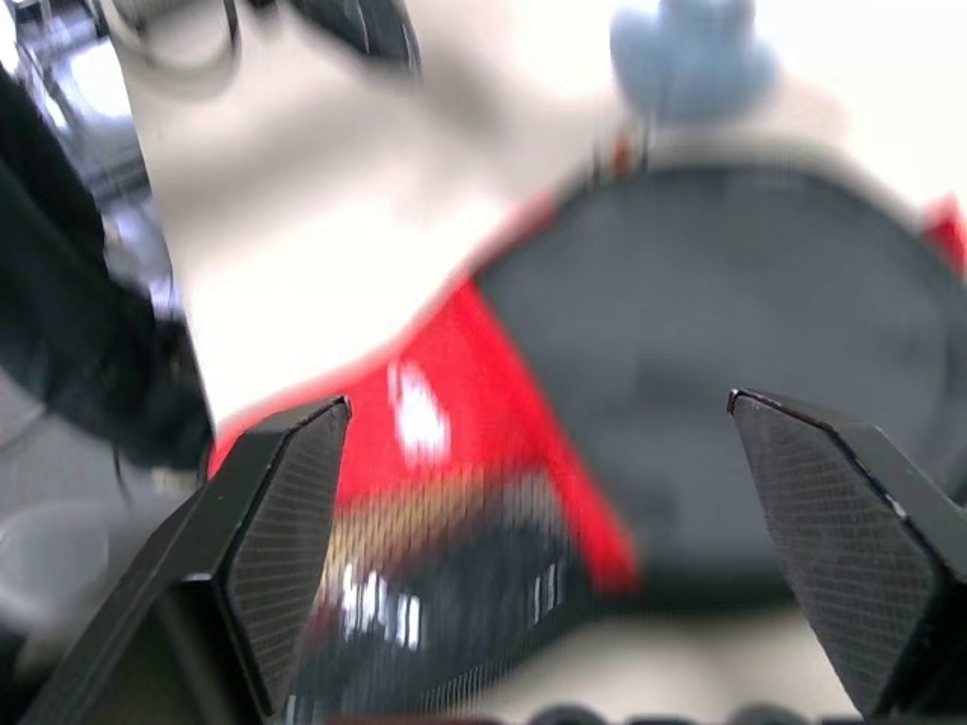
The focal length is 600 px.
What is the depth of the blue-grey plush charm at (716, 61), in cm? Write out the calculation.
True size ≈ 7.1 cm
Opposite edges: (612, 61), (774, 61)
Apparent size = 774 - 612 = 162 px
Depth = focal length · true size / apparent size = 600 · 7.1 / 162 = 26.3 cm
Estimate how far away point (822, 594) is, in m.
0.079
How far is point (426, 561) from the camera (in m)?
0.179
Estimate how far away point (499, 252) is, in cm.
24.4
